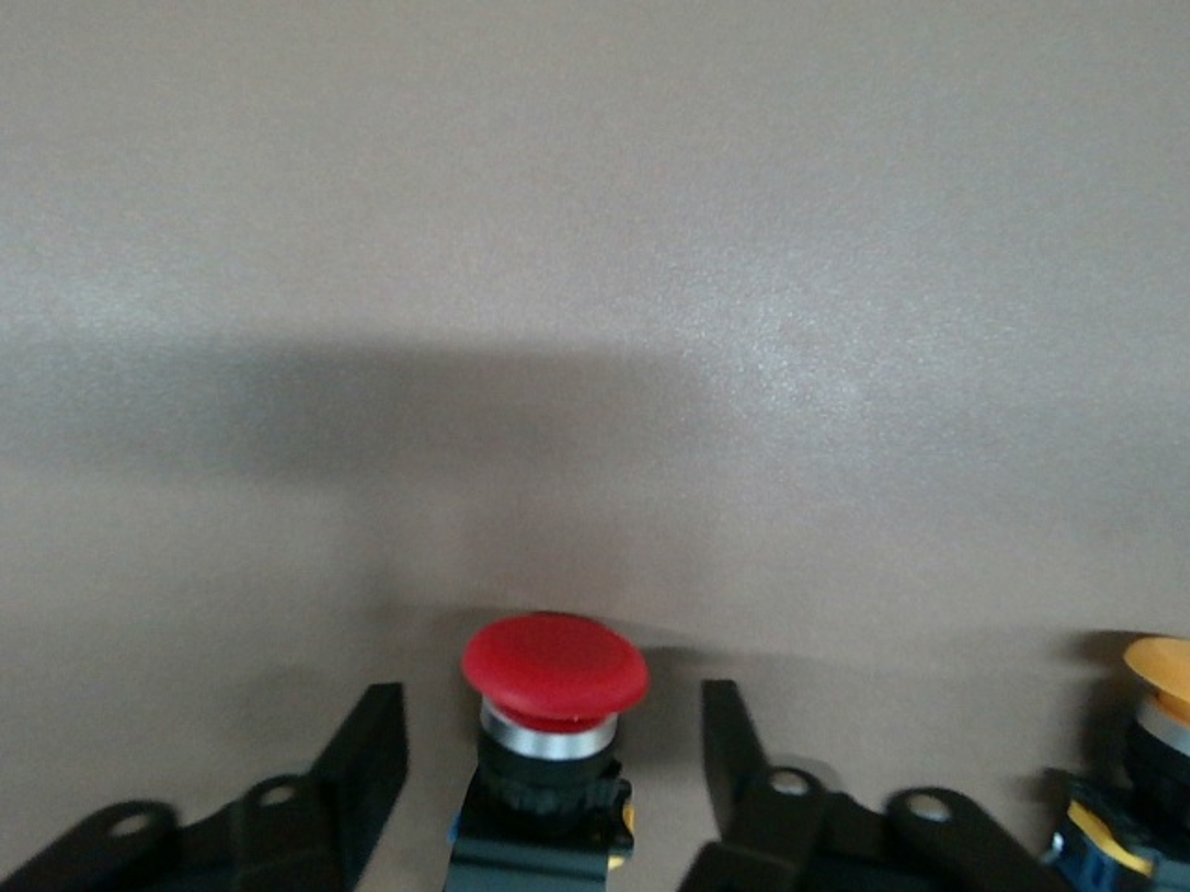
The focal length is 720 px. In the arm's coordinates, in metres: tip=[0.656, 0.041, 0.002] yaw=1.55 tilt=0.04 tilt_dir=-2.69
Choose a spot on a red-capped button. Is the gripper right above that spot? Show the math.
Red-capped button: at (560, 673)
Where the gripper would land: (551, 710)
Gap right in the image ~ 0.003 m
Gap up in the image ~ 0.015 m
Image right, in the arm's axes = (cos(yaw), sin(yaw)) = (cos(1.55), sin(1.55)) = (0.021, 1.000)
Image up, in the arm's axes = (-sin(yaw), cos(yaw)) = (-1.000, 0.021)
Move = gap right * image right + gap up * image up = 0.003 * (0.021, 1.000) + 0.015 * (-1.000, 0.021) = (-0.015, 0.003) m
Goal = tip + move = (0.656, 0.041) + (-0.015, 0.003) = (0.641, 0.044) m
Length of the move = sqrt((-0.015)**2 + 0.003**2) = 0.015 m
Lined up (within 0.02 m)? 0.015 < 0.02, so yes
